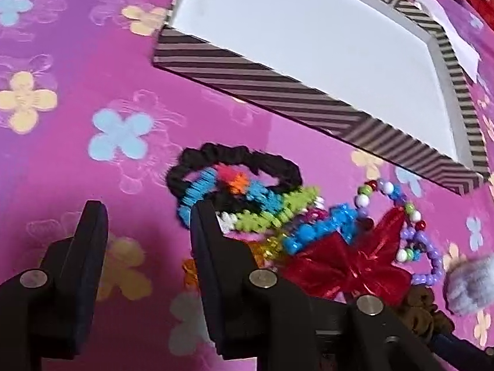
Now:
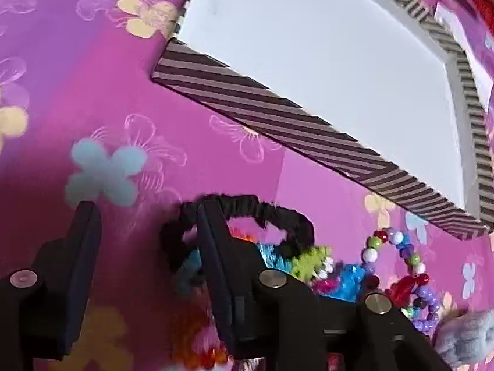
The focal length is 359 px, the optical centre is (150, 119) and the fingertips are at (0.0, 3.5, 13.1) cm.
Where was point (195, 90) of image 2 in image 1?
[188, 68]
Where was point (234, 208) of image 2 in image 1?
[228, 155]
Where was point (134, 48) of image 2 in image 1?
[137, 42]
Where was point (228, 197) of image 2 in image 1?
[223, 146]
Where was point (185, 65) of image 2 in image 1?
[177, 46]
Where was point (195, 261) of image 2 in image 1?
[196, 192]
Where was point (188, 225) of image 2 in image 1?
[190, 168]
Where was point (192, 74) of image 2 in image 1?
[184, 54]
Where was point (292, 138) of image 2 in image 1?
[277, 101]
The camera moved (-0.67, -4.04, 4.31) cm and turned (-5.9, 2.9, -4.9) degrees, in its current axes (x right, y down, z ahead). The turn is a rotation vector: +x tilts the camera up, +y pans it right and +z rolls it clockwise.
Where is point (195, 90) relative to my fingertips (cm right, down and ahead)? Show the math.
Same point in image 1: (188, 68)
Lens distortion: small
With the camera's turn undone = (188, 68) rotated by (5.9, -2.9, 4.9) degrees = (176, 33)
Disparity in y = 33 - 90 = -57 px
Pixels from centre = 33 - 119 = -86 px
Depth = (focal length * move down - pixels from centre * move ahead) / disparity = (359 * (-4.04) - (-86) * 4.31) / (-57) = (-1450.36 - (-370.66)) / (-57) = -1079.7 / (-57) = 18.9 cm
Right of the camera = (x - centre x) * depth / focal length = (195 - 150) * 18.9 / 359 = 2.4 cm
Down from the camera = (y - centre y) * depth / focal length = (90 - 119) * 18.9 / 359 = -1.5 cm
Offset = (right, down, depth) - fingertips = (2.4, -1.5, 18.9) - (0.0, 3.5, 13.1) = (2.4, -5.0, 5.8) cm
Between the fingers? no
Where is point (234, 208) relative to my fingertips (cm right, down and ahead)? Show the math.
Same point in image 1: (228, 155)
Lens distortion: small
With the camera's turn undone = (228, 155) rotated by (5.9, -2.9, 4.9) degrees = (207, 123)
Disparity in y = 123 - 208 = -85 px
Pixels from centre = 123 - 119 = 4 px
Depth = (focal length * move down - pixels from centre * move ahead) / disparity = (359 * (-4.04) - 4 * 4.31) / (-85) = (-1450.36 - 17.24) / (-85) = -1467.6 / (-85) = 17.3 cm
Right of the camera ≈ 4.2 cm
Down from the camera ≈ 4.5 cm
Offset = (right, down, depth) - fingertips = (4.2, 4.5, 17.3) - (0.0, 3.5, 13.1) = (4.2, 1.0, 4.2) cm
Between the fingers? no
